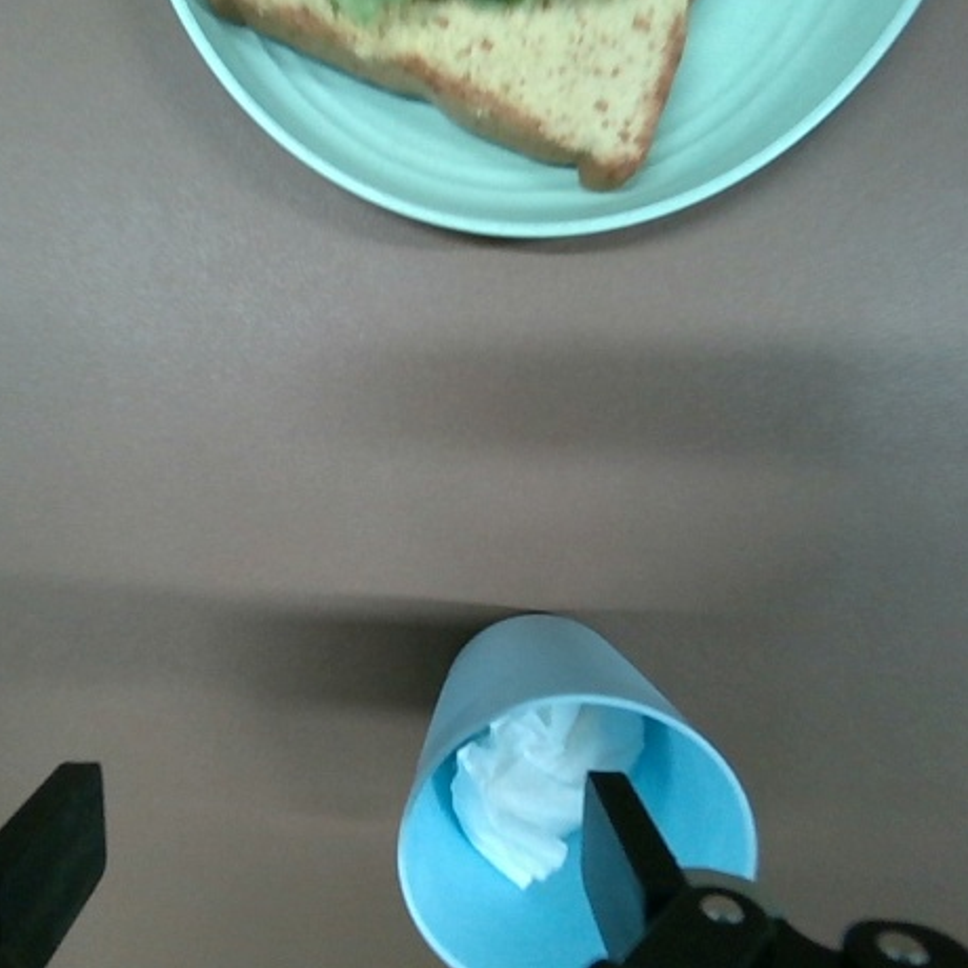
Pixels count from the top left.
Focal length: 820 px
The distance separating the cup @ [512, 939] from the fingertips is 7 centimeters.
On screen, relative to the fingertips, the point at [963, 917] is lower.
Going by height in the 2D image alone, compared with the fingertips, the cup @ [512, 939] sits lower.
